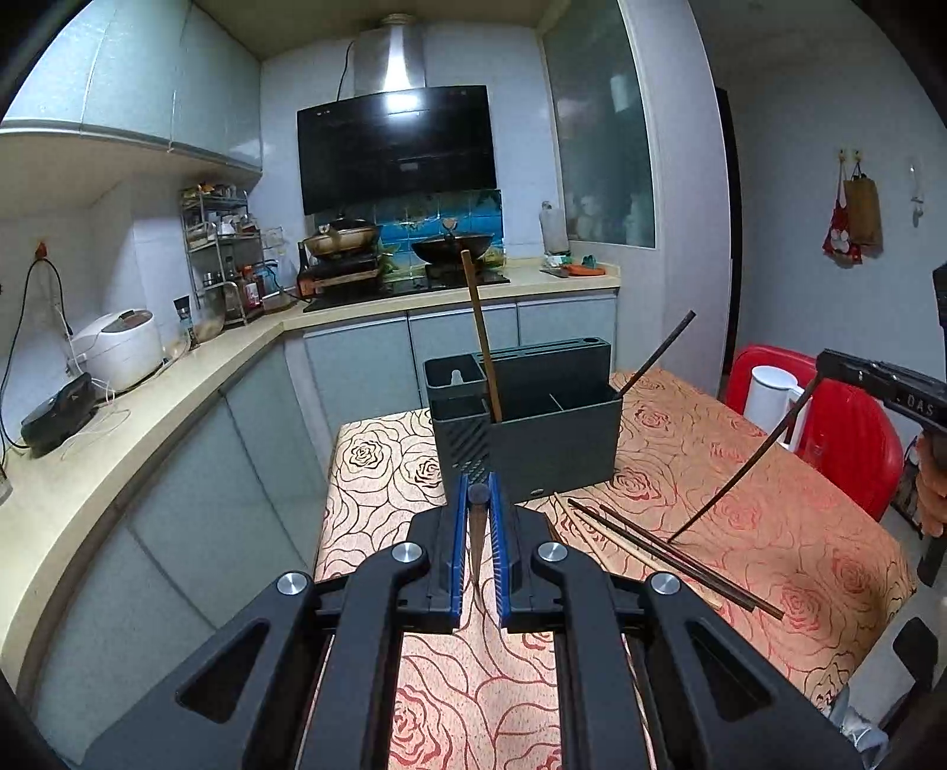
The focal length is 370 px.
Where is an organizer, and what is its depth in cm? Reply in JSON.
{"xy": [554, 439], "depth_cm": 38.3}
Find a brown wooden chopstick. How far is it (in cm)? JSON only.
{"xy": [652, 538], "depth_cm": 32.8}
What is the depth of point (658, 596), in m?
0.062
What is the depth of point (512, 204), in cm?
156.3
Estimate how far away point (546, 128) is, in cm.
141.0
